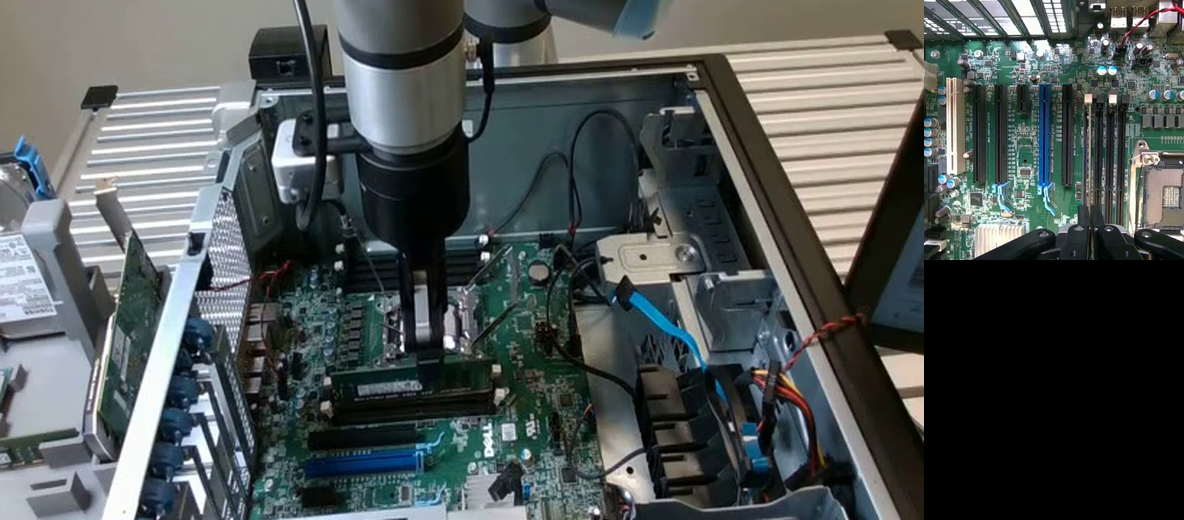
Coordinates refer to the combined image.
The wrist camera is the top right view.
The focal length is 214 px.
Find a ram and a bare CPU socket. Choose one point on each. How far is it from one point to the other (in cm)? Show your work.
Ram: pixel (1087, 157), depth ≈ 19.5 cm
Bare CPU socket: pixel (1170, 189), depth ≈ 19.3 cm
Offset in the image plane ≈ 8.1 cm
Depth offset = 19.5 − 19.3 = 0.2 cm
Total distance = √(offset in the image plane² + depth offset²) = √(8.1² + 0.2²) = 8.1 cm
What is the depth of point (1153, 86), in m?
0.192
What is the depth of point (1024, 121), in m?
0.199
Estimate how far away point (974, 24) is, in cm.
17.0
